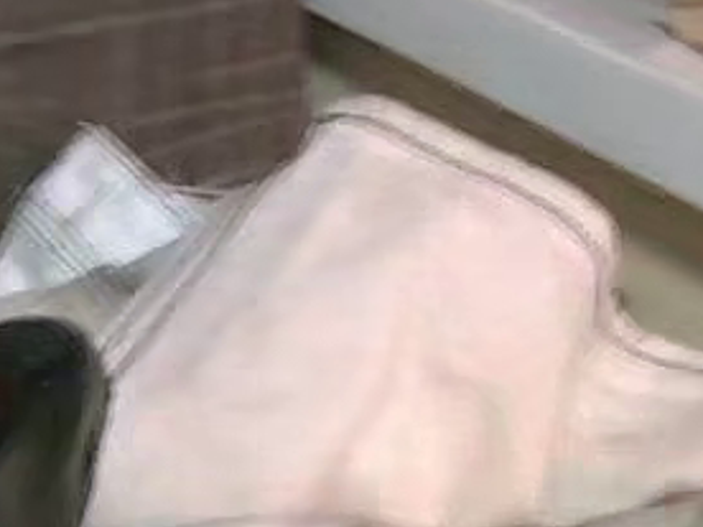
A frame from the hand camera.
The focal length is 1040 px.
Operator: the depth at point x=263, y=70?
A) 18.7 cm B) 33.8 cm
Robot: B)
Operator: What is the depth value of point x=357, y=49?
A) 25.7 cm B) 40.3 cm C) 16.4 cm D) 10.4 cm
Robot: B)
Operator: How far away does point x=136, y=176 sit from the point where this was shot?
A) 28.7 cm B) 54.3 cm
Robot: A)
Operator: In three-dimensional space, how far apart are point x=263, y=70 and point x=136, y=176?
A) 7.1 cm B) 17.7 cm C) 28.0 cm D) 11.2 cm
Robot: A)
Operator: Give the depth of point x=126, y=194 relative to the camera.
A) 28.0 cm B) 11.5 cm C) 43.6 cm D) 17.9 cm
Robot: A)
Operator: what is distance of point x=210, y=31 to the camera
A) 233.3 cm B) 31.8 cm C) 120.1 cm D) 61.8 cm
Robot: B)
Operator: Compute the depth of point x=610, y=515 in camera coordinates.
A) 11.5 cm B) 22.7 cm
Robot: B)
